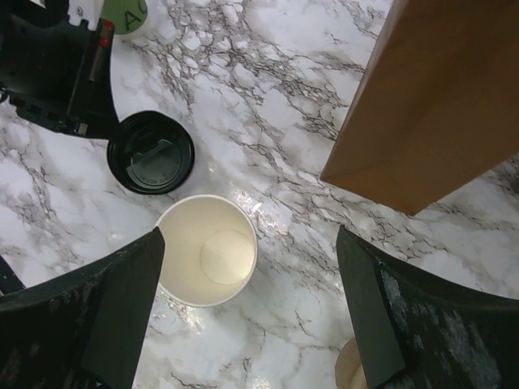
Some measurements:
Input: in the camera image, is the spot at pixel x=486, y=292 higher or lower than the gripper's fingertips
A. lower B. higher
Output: A.
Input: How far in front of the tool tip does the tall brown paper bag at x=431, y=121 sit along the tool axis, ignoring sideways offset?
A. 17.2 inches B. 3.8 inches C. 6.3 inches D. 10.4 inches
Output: B.
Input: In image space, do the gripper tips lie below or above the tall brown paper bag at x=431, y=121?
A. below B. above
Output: A.
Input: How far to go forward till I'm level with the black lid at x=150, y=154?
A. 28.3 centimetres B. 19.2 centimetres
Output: B.
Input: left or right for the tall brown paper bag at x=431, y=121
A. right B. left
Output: A.
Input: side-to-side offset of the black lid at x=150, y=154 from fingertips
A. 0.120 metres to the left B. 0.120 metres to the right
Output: A.
